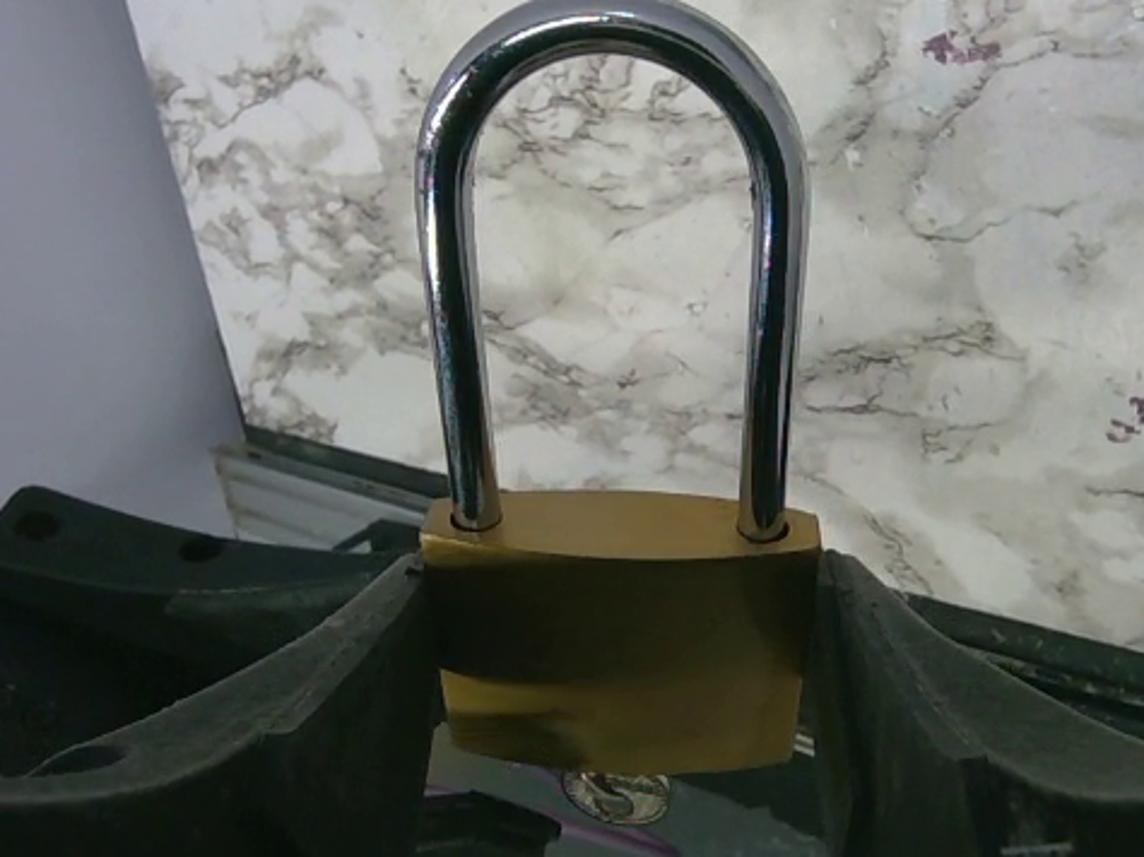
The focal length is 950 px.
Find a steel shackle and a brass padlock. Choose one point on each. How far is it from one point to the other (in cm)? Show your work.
Steel shackle: at (584, 22), depth ≈ 9.6 cm
Brass padlock: at (627, 631), depth ≈ 13.5 cm
Difference across the image ≈ 7.0 cm
Depth difference = 13.5 − 9.6 = 3.9 cm
Straight-line distance = √(difference across the image² + depth difference²) = √(7.0² + 3.9²) = 8.0 cm
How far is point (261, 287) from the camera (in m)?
0.60
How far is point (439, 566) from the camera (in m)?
0.13
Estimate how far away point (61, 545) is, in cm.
18.9
